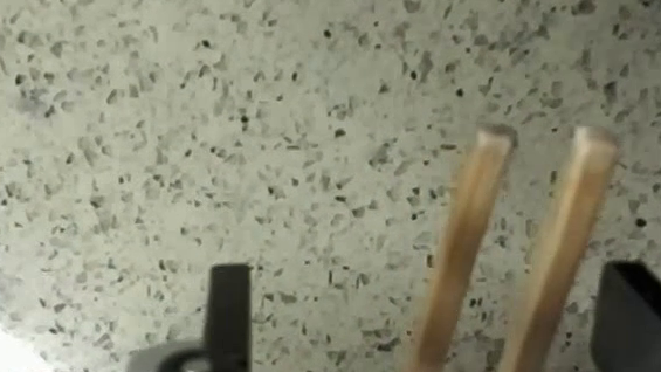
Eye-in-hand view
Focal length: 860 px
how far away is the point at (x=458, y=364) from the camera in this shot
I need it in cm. Looks like 25.4 cm.
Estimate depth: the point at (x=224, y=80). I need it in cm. 24.1 cm from the camera.
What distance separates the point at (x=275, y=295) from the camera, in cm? Maybe 24.8 cm.
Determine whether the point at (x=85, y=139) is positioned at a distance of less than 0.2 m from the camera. no
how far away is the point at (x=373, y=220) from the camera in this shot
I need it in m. Estimated at 0.248 m.
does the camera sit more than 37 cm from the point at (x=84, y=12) no
